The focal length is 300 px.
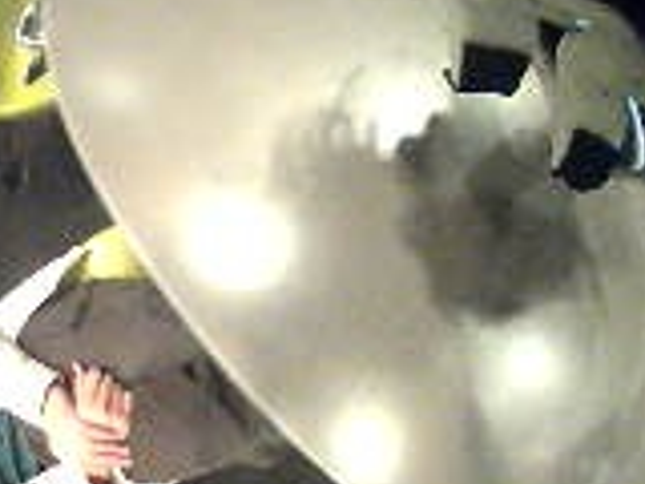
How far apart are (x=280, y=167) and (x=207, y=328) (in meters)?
0.072

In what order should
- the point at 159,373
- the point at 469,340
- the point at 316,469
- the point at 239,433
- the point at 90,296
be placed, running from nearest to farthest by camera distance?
the point at 469,340 < the point at 239,433 < the point at 159,373 < the point at 90,296 < the point at 316,469

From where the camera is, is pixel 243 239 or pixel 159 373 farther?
pixel 159 373

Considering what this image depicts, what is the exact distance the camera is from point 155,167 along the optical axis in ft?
0.402

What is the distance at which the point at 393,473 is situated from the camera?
0.368 feet

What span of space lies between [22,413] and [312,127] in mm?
484

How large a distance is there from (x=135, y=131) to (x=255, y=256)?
80 millimetres

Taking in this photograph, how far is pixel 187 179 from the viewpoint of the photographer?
0.122 meters

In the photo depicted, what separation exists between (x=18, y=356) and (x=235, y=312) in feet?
1.399

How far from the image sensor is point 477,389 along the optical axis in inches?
4.41

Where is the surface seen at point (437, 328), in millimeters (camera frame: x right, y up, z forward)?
(45, -29, 114)

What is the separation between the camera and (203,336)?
11.9cm

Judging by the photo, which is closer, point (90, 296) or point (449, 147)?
point (449, 147)

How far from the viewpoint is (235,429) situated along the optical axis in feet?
0.721

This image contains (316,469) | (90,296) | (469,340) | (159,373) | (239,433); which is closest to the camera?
(469,340)

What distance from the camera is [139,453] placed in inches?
10.38

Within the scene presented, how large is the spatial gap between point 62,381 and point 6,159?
53.94 inches

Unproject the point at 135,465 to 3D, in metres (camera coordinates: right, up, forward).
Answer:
(-0.241, -0.282, 0.267)

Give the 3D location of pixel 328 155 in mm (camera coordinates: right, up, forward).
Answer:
(3, 32, 118)

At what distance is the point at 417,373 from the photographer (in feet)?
0.373

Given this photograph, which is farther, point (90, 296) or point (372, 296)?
point (90, 296)

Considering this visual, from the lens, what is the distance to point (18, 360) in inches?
10.30

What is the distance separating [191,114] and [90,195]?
1.094 metres
